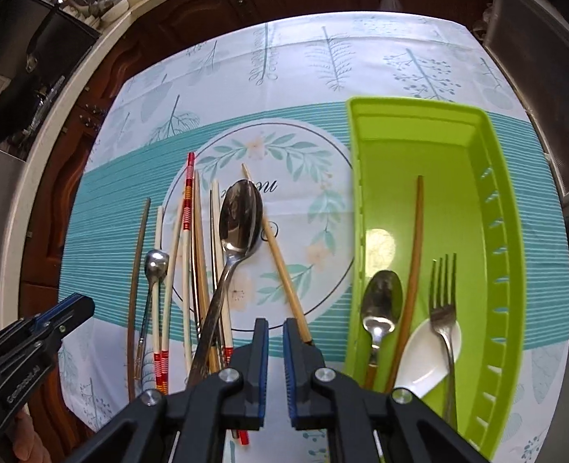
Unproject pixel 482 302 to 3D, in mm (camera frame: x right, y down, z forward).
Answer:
(149, 47, 139)

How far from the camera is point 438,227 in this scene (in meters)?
0.166

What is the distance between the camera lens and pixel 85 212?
0.997ft

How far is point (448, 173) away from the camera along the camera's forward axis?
0.571ft

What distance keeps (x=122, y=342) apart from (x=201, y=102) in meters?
0.306

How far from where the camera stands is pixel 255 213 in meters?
0.190

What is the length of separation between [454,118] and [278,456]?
31.0 cm

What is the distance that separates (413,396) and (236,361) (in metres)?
0.066

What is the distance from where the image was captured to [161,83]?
341 mm

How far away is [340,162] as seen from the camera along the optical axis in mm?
206

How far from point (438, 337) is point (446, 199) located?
10.5cm

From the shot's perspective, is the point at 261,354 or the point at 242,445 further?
the point at 242,445

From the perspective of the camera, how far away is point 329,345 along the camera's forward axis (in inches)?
6.57

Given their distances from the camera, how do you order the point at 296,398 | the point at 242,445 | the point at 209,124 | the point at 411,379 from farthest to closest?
1. the point at 209,124
2. the point at 242,445
3. the point at 411,379
4. the point at 296,398

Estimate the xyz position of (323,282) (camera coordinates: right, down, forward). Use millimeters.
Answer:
(29, 37, 182)

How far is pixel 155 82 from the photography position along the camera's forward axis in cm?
35.1

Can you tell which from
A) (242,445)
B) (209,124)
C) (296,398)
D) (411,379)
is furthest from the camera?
(209,124)

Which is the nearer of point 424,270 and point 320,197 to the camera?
point 424,270

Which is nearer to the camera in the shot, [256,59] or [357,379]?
[357,379]

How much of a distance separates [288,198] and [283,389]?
0.503 ft

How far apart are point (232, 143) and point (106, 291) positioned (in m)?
0.229

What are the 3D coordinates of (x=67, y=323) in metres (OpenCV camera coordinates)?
(-0.161, 0.062, 0.125)

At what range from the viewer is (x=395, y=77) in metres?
0.219
